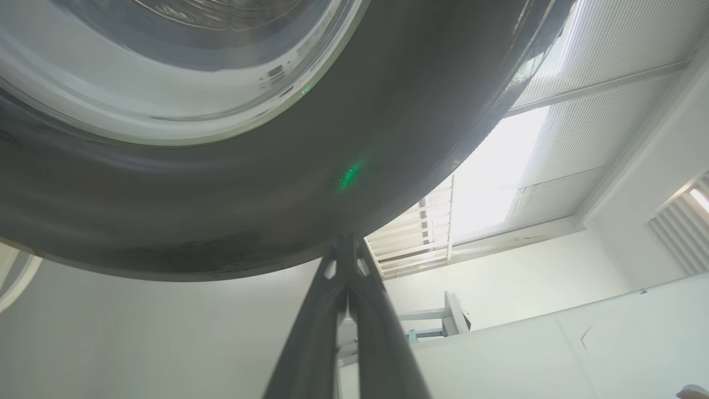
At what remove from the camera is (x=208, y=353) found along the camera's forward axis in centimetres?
64.3

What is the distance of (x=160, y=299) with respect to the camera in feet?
1.852

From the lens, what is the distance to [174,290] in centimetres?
60.4

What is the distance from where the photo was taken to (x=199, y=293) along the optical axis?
674 mm

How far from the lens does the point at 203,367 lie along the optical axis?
0.616 metres

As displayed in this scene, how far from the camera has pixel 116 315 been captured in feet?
1.528

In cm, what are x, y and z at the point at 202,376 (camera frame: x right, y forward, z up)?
(-35.2, 60.6, -41.7)

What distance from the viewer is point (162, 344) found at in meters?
0.534

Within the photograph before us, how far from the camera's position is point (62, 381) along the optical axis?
35.9 cm

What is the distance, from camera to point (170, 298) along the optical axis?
0.588 meters
